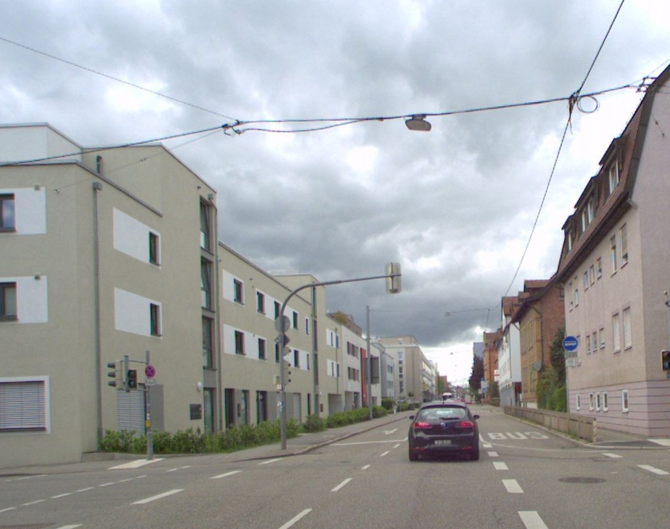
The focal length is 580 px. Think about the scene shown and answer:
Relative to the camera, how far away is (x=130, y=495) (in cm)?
1086

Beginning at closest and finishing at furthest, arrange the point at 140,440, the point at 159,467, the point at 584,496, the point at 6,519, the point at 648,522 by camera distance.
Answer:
the point at 648,522
the point at 584,496
the point at 6,519
the point at 159,467
the point at 140,440

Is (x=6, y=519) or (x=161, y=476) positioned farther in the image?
(x=161, y=476)

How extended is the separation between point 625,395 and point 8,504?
1780cm

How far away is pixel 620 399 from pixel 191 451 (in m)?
14.8

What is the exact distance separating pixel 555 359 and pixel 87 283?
84.6 ft

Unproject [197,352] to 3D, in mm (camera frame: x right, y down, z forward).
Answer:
(-6178, 4184, 28516)

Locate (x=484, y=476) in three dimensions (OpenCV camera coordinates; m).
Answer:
(2.80, 3.90, 10.14)

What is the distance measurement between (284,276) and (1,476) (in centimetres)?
3421

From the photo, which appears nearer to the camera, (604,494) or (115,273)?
(604,494)

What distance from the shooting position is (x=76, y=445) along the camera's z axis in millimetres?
19637

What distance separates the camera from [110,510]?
30.4ft

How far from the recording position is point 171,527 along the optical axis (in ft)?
24.5

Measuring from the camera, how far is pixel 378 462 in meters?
13.4

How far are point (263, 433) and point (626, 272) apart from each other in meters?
14.3

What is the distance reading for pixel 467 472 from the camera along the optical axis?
35.9ft

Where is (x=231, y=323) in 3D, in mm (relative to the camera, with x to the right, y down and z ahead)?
(-5309, 3244, 32884)

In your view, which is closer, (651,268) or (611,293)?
(651,268)

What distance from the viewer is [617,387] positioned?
1940 cm

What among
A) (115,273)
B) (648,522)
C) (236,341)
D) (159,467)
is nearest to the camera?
(648,522)

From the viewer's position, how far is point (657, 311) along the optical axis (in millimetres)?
16640

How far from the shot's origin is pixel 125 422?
22465 millimetres

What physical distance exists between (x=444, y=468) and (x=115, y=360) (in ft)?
47.6
